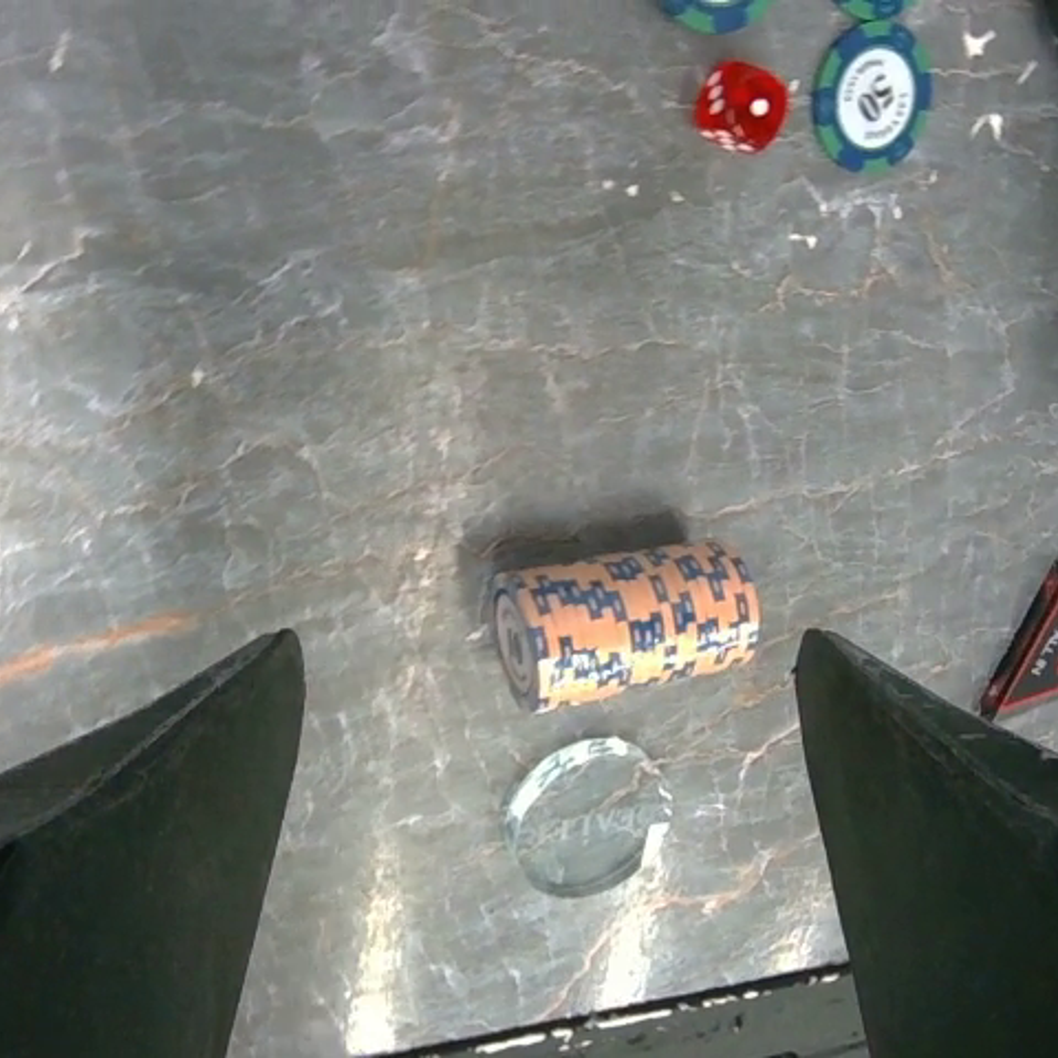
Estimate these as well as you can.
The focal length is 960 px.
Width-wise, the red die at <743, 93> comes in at 23 mm.
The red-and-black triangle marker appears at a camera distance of 381 mm.
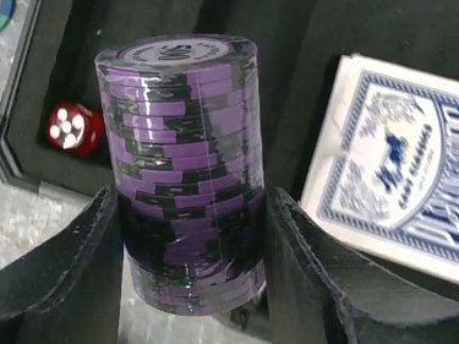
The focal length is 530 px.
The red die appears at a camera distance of 213 mm.
